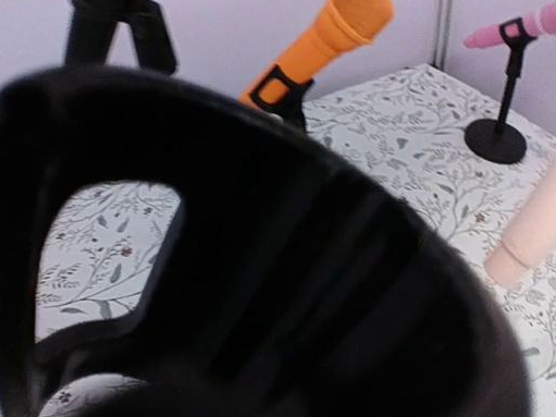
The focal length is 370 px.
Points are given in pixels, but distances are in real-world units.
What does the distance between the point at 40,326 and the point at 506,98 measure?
0.721 metres

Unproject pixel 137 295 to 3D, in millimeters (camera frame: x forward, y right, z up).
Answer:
(406, -164, -102)

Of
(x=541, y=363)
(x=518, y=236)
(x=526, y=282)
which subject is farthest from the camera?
(x=526, y=282)

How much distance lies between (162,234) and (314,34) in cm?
32.5

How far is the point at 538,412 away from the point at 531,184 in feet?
1.109

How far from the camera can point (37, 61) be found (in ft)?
1.387

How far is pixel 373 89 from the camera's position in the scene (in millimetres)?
686

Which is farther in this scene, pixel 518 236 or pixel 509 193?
pixel 509 193

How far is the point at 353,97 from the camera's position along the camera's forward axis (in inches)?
26.32

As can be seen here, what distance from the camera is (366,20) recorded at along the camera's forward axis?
23.4 centimetres

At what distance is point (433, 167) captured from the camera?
1.680 feet

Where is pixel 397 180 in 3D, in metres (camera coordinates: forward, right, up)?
(0.500, 0.167, 0.039)

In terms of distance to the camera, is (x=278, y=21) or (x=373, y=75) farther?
(x=373, y=75)

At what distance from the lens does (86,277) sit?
0.431 m

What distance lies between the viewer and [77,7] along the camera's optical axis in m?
0.162

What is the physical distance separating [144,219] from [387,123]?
0.420m

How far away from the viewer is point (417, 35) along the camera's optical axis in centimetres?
71.6

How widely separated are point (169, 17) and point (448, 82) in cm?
56.5

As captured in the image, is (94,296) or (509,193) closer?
(94,296)

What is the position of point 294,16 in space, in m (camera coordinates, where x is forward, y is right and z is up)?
(0.573, 0.026, 0.325)

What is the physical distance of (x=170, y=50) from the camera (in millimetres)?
195

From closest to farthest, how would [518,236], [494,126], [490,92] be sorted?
[518,236], [494,126], [490,92]

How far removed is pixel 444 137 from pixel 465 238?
215 millimetres
